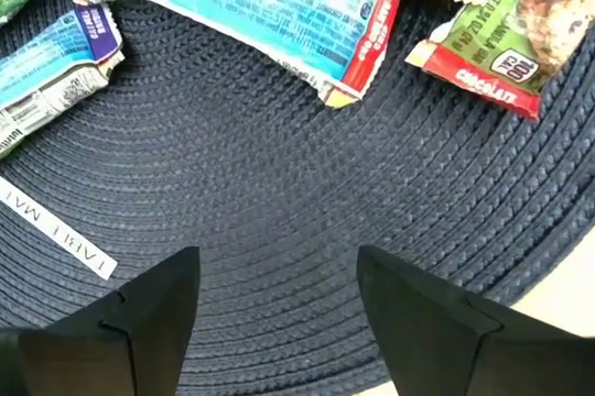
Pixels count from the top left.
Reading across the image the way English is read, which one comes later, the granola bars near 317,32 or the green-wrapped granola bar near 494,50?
The green-wrapped granola bar
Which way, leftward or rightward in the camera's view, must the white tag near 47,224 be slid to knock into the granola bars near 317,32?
Rightward
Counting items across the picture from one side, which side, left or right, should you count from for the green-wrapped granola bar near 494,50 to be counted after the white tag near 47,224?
Left
